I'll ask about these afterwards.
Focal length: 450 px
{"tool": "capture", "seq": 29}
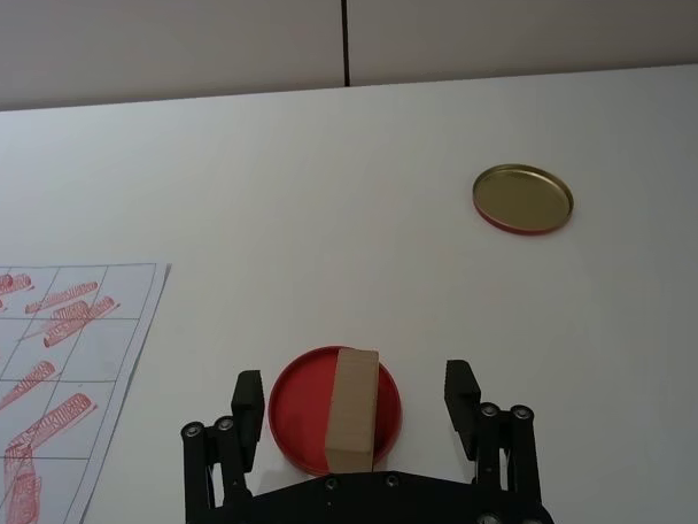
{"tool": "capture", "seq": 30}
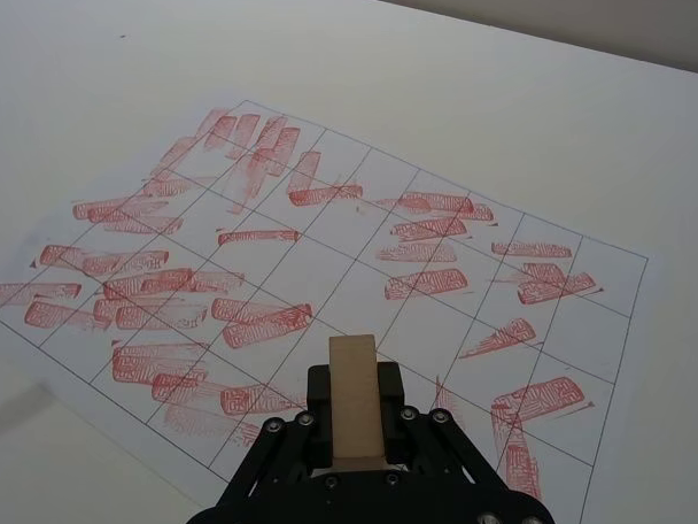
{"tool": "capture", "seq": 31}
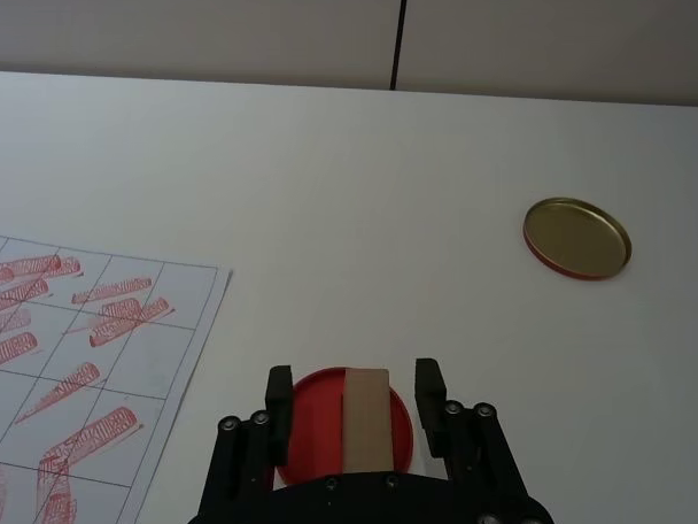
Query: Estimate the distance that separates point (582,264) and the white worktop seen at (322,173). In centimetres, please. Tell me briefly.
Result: My estimate is 18.5 centimetres.
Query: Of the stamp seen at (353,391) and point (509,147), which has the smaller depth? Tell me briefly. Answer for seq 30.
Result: That would be the stamp seen at (353,391).
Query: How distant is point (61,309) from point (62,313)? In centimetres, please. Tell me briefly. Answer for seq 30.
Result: Approximately 0.2 centimetres.
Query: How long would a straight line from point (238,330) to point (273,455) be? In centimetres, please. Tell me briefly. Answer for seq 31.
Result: Just about 12.4 centimetres.
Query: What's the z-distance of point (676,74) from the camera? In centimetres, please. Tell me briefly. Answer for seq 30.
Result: Roughly 31.7 centimetres from the viewpoint.
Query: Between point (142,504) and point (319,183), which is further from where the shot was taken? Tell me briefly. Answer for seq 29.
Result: It's point (319,183).
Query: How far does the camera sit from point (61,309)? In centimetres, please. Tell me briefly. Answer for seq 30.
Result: Close to 23.2 centimetres.
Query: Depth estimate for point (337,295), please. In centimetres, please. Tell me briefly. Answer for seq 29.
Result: It's about 28.3 centimetres away.
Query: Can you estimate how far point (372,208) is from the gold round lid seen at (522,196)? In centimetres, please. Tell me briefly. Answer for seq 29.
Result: 10.8 centimetres or so.
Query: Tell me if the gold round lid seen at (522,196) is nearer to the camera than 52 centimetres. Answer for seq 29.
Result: Yes.
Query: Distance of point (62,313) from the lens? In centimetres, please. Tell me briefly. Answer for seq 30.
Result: Around 23.1 centimetres.
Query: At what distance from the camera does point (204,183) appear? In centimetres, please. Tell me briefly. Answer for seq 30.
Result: 26.6 centimetres, roughly.
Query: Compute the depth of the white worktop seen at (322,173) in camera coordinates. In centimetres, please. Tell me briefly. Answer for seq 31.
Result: Depth: 32.3 centimetres.
